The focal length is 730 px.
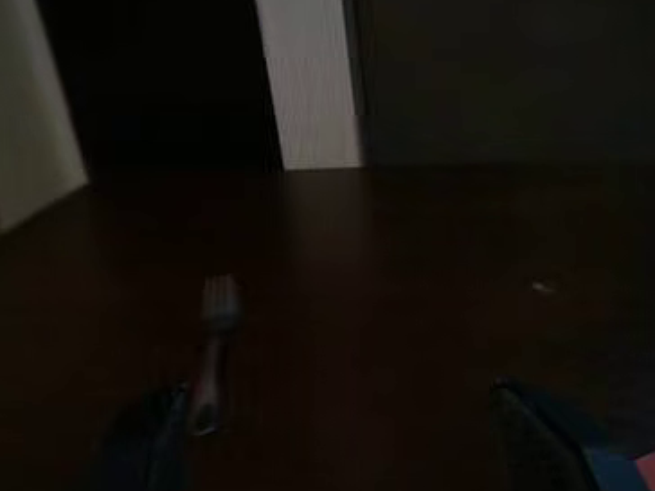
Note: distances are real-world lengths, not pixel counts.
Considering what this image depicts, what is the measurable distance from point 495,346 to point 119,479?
348 millimetres

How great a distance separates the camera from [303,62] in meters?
1.070

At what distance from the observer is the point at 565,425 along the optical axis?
0.090 metres

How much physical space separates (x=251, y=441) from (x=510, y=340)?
0.156 metres

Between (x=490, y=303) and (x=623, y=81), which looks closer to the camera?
(x=490, y=303)

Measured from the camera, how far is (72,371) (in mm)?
431

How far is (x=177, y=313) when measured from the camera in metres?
0.485

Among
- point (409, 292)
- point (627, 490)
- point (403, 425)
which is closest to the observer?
point (627, 490)

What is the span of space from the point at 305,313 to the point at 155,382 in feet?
0.351

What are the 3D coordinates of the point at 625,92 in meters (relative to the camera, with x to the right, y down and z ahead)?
(0.361, -0.184, 0.941)

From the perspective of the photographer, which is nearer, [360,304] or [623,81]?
[360,304]

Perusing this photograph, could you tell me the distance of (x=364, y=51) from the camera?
1.038 metres

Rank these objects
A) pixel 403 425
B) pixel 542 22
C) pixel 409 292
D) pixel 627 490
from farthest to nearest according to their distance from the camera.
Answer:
1. pixel 542 22
2. pixel 409 292
3. pixel 403 425
4. pixel 627 490

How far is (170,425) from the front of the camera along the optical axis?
0.293ft

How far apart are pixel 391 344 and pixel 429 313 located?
41 mm

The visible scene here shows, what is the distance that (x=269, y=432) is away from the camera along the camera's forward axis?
354 mm

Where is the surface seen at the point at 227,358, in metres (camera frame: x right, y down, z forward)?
(-0.059, 0.067, 0.423)

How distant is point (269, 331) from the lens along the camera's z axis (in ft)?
1.468

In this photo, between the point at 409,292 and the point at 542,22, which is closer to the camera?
the point at 409,292

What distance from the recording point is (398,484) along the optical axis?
308 millimetres

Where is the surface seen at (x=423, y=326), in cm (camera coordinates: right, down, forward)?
(5.6, 4.8, 43.5)

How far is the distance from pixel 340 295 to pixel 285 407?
0.123 m

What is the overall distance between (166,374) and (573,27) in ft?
2.383
